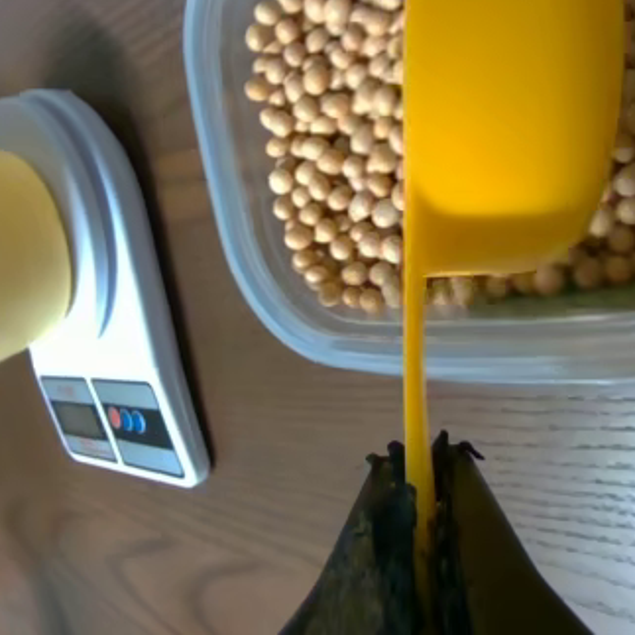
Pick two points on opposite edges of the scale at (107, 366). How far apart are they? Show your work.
True size: about 21.7 cm
Opposite edges: (36, 91), (139, 476)
Size in pixels = sqrt((139 - 36)^2 + (476 - 91)^2) = 399 px
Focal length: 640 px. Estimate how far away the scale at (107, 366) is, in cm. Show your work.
Depth = focal length * true size / size in pixels = 640 * 21.7 / 399 = 34.8 cm
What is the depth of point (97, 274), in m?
0.31
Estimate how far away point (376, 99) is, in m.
0.16
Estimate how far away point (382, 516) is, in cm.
7.2
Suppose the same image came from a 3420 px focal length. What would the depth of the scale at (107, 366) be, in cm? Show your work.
Depth = focal length * true size / size in pixels = 3420 * 21.7 / 399 = 186.0 cm
